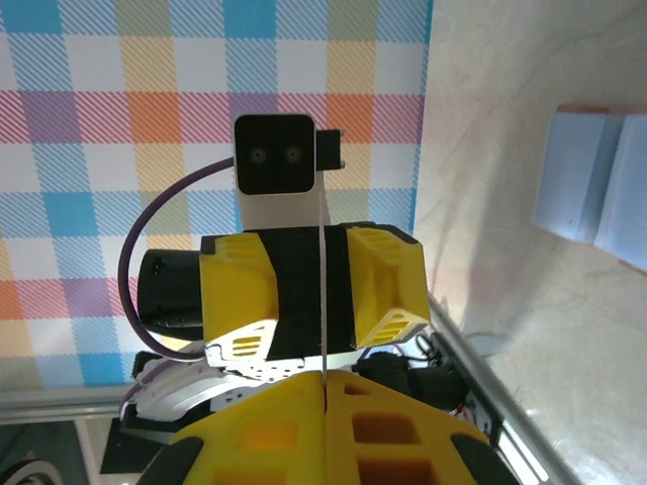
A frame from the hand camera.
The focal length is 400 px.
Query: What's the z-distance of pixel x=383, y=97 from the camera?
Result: 72.9 cm
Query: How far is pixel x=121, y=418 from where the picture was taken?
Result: 44.7 cm
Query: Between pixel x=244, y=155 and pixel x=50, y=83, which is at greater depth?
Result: pixel x=50, y=83
